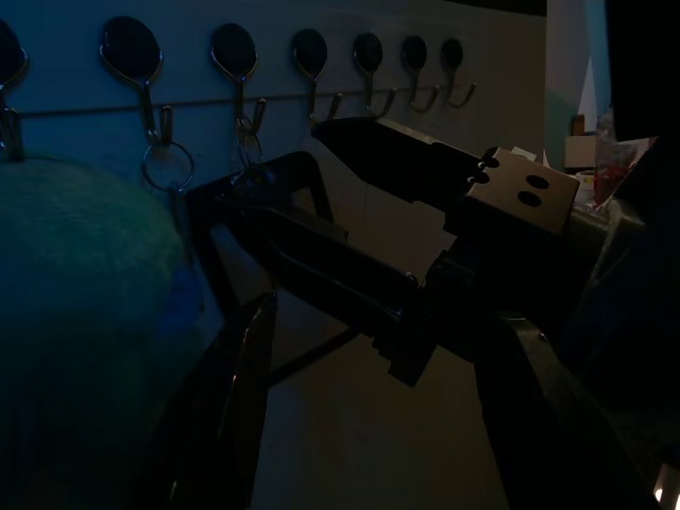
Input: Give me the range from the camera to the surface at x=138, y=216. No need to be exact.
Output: about 11 cm
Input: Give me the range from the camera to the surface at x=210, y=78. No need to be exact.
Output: about 17 cm
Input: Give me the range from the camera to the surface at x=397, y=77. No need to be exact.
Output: about 24 cm
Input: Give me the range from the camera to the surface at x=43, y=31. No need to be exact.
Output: about 13 cm
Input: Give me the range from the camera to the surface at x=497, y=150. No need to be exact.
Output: about 13 cm
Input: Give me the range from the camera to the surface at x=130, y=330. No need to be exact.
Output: about 11 cm
